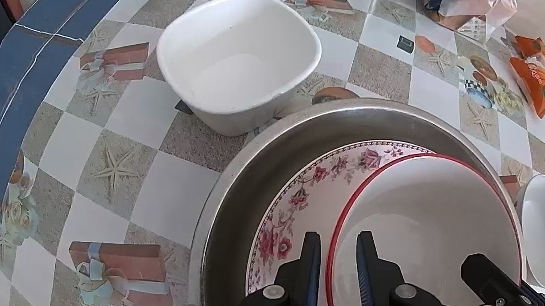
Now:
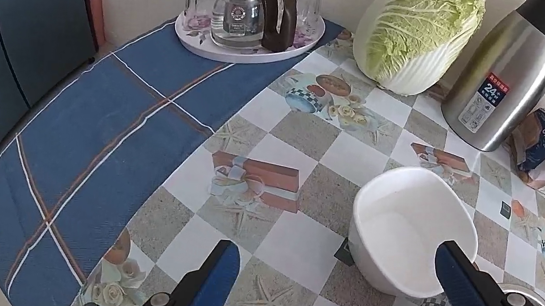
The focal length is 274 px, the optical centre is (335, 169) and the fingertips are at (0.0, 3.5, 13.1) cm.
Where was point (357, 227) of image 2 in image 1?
[163, 67]
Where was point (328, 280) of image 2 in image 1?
[168, 133]
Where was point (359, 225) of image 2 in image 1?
[164, 64]
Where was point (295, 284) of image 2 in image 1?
[137, 144]
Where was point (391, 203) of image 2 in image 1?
[230, 42]
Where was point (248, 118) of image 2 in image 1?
[112, 18]
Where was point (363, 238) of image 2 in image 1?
[169, 76]
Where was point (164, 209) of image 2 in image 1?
[44, 119]
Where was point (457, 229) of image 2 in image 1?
[301, 47]
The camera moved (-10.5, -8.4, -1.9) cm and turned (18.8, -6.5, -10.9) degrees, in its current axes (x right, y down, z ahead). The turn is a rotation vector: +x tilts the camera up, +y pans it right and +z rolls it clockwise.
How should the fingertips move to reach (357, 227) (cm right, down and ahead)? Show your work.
Same point in image 1: (163, 67)
Lens distortion: too large to triangulate
Depth by eye ≈ 19.3 cm
Right of the camera = (x - centre x) · depth / focal length = (357 - 335) · 19.3 / 274 = 1.5 cm
Down from the camera = (y - centre y) · depth / focal length = (227 - 169) · 19.3 / 274 = 4.1 cm
Offset = (right, down, depth) - fingertips = (1.5, 4.1, 19.3) - (0.0, 3.5, 13.1) = (1.5, 0.6, 6.2) cm
Between the fingers? no
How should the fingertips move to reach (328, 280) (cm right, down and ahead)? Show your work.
Same point in image 1: (168, 133)
Lens distortion: too large to triangulate
Depth by eye ≈ 22.5 cm
Right of the camera ≈ -0.6 cm
Down from the camera ≈ 9.7 cm
Offset = (right, down, depth) - fingertips = (-0.6, 9.7, 22.5) - (0.0, 3.5, 13.1) = (-0.6, 6.2, 9.4) cm
Between the fingers? no
